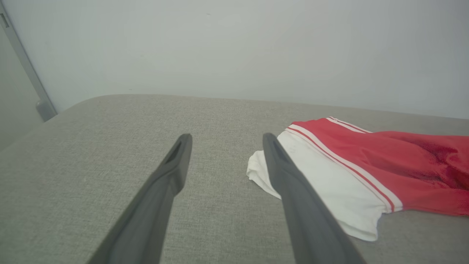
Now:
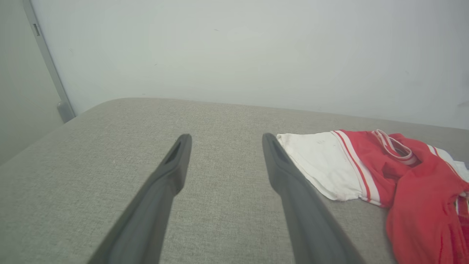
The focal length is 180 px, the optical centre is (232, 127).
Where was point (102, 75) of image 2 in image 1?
[82, 69]
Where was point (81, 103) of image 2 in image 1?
[63, 102]
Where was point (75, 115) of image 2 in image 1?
[56, 113]
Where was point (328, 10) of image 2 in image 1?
out of view
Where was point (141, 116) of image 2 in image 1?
[123, 117]
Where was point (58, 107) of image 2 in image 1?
[36, 106]
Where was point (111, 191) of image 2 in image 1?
[79, 223]
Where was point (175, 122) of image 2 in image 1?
[163, 124]
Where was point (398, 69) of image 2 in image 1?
[409, 56]
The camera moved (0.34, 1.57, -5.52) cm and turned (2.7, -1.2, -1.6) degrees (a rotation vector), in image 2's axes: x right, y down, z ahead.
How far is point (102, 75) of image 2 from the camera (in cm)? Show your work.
Match in image 1: (82, 69)
Lens distortion: too large to triangulate
Estimated depth: about 64.8 cm
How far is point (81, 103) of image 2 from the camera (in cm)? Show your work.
Match in image 1: (63, 102)
Lens distortion: too large to triangulate
Estimated depth: about 72.6 cm
